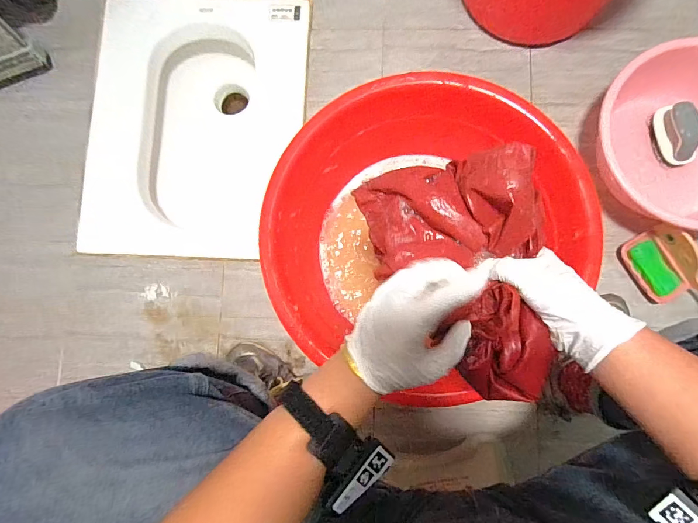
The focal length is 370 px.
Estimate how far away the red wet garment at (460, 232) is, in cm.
33.9
